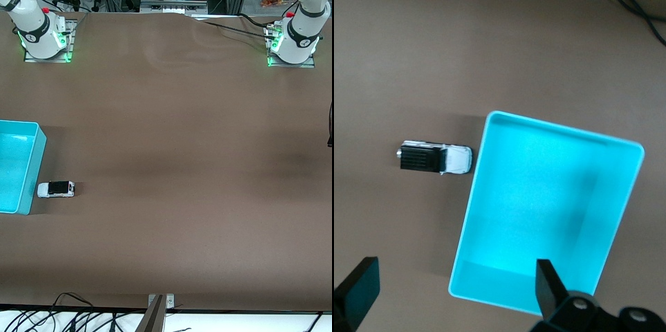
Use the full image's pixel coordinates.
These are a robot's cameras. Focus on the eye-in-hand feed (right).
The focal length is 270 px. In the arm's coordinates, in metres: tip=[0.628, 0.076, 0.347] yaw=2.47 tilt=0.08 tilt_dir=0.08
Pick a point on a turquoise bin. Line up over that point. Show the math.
Turquoise bin: at (482, 180)
Where the gripper would land: (476, 187)
Gap right in the image ≈ 0.006 m
Gap up in the image ≈ -0.009 m (measured in the arm's xy plane; from this camera angle, the point appears above the landing spot)
Image right, in the arm's axes = (cos(yaw), sin(yaw)) = (cos(2.47), sin(2.47)) = (-0.783, 0.622)
Image up, in the arm's axes = (-sin(yaw), cos(yaw)) = (-0.622, -0.783)
Move = gap right × image right + gap up × image up = 0.006 × (-0.783, 0.622) + (-0.009) × (-0.622, -0.783) = (0.001, 0.011) m
Goal = tip + move = (0.628, 0.076) + (0.001, 0.011) = (0.629, 0.087) m
Distance to move = √(0.001² + 0.011²) = 0.011 m
Lined up already (within 0.02 m)? 0.011 < 0.02, so yes
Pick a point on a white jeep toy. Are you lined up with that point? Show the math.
White jeep toy: at (434, 158)
Where the gripper would land: (476, 187)
Gap right in the image ≈ -0.062 m
Gap up in the image ≈ 0.033 m
Image right, in the arm's axes = (cos(yaw), sin(yaw)) = (cos(2.47), sin(2.47)) = (-0.783, 0.622)
Image up, in the arm's axes = (-sin(yaw), cos(yaw)) = (-0.622, -0.783)
Move = gap right × image right + gap up × image up = -0.062 × (-0.783, 0.622) + 0.033 × (-0.622, -0.783) = (0.028, -0.064) m
Goal = tip + move = (0.628, 0.076) + (0.028, -0.064) = (0.656, 0.012) m
Distance to move = √(0.028² + (-0.064)²) = 0.070 m
Lined up (within 0.02 m)? 0.070 ≥ 0.02, so no
